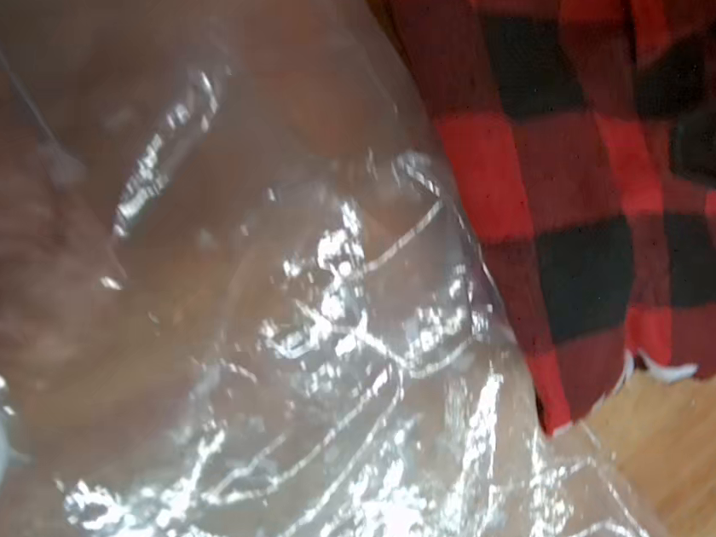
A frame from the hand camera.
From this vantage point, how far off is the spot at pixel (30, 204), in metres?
0.197 metres
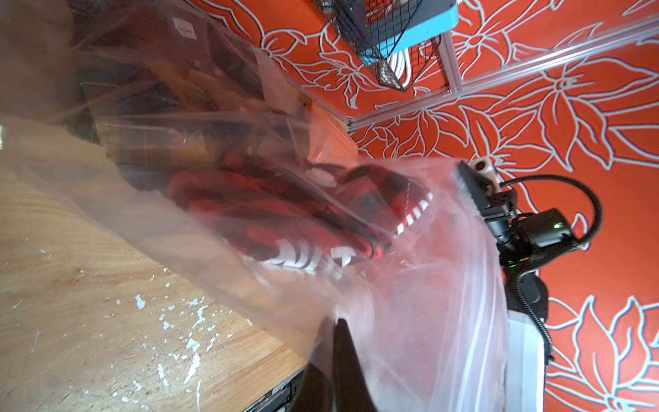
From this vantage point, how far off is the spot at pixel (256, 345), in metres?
0.487 metres
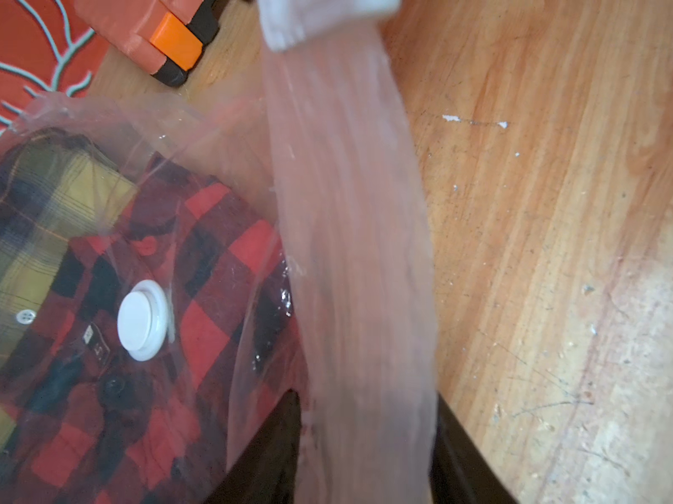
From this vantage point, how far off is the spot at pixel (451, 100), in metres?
0.188 metres
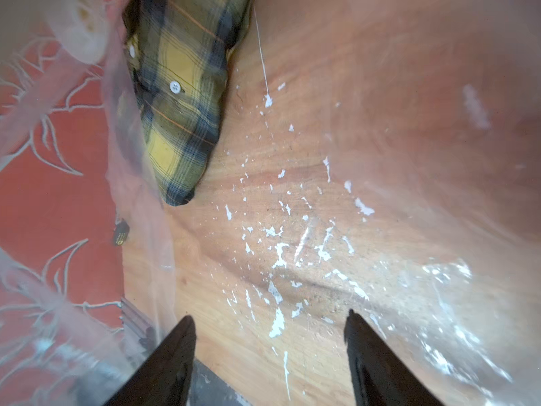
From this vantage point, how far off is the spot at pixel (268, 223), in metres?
0.258 metres
